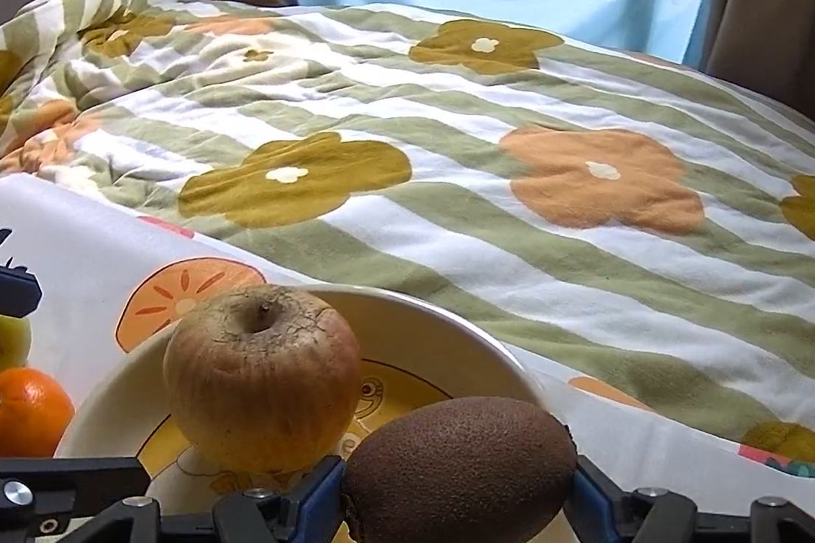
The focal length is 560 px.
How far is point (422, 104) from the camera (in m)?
0.808
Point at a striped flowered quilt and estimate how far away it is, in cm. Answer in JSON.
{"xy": [638, 222], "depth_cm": 63.0}
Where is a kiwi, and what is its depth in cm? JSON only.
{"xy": [453, 483], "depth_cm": 11.6}
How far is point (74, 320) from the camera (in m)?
0.263
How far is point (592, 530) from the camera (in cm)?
10.8
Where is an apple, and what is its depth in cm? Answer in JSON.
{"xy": [263, 363], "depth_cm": 16.7}
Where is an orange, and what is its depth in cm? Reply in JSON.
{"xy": [20, 416], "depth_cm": 17.5}
